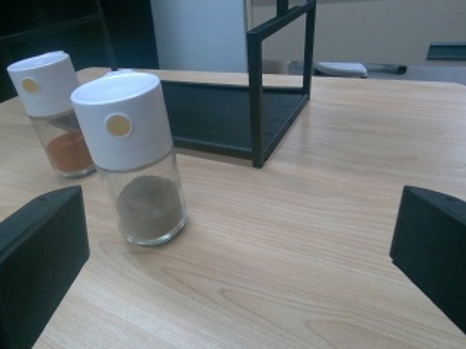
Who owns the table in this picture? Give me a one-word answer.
Unknown
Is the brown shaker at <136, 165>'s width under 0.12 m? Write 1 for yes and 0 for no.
1
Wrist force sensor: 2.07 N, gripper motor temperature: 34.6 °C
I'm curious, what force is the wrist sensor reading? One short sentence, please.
The wrist force sensor reads 2.07 N.
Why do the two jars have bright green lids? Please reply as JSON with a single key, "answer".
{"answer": "The lids aren't green; both jars have white lids."}
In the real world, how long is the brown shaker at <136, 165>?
0.156 m
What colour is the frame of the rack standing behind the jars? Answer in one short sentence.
The rack's frame is black.
